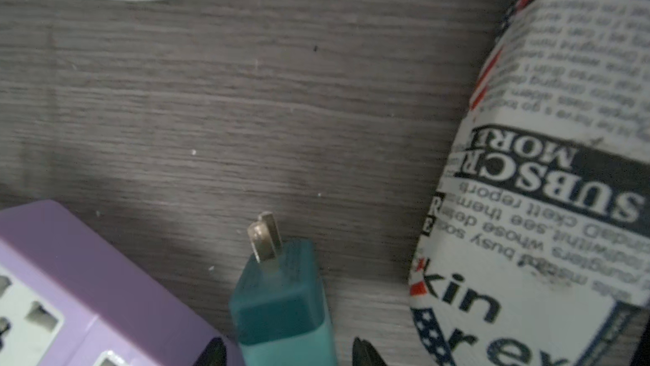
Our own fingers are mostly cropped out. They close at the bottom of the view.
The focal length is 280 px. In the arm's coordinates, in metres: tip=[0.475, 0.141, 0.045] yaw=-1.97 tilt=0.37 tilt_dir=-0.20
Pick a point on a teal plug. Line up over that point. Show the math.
Teal plug: pixel (288, 331)
Going straight down, the gripper lands at: (295, 353)
Offset right in the picture ≈ -0.001 m
Offset up in the picture ≈ 0.017 m
Picture right, in the arm's axes = (cos(yaw), sin(yaw)) = (cos(-1.97), sin(-1.97)) = (-0.389, -0.921)
Picture up, in the arm's axes = (-sin(yaw), cos(yaw)) = (0.921, -0.389)
Move = offset right × picture right + offset up × picture up = -0.001 × (-0.389, -0.921) + 0.017 × (0.921, -0.389) = (0.016, -0.006) m
New position = tip + move = (0.475, 0.141) + (0.016, -0.006) = (0.491, 0.135) m
Length of the move = √(0.016² + (-0.006)²) = 0.017 m
Lined up to begin with (within 0.02 m)? 0.017 < 0.02, so yes
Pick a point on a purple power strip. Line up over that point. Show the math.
Purple power strip: pixel (37, 309)
Going straight down, the gripper lands at: (295, 353)
Offset right in the picture ≈ -0.087 m
Offset up in the picture ≈ 0.013 m
Picture right, in the arm's axes = (cos(yaw), sin(yaw)) = (cos(-1.97), sin(-1.97)) = (-0.389, -0.921)
Picture up, in the arm's axes = (-sin(yaw), cos(yaw)) = (0.921, -0.389)
Move = offset right × picture right + offset up × picture up = -0.087 × (-0.389, -0.921) + 0.013 × (0.921, -0.389) = (0.046, 0.075) m
New position = tip + move = (0.475, 0.141) + (0.046, 0.075) = (0.521, 0.216) m
Length of the move = √(0.046² + 0.075²) = 0.088 m
Lined up to begin with (within 0.02 m)? 0.088 ≥ 0.02, so no
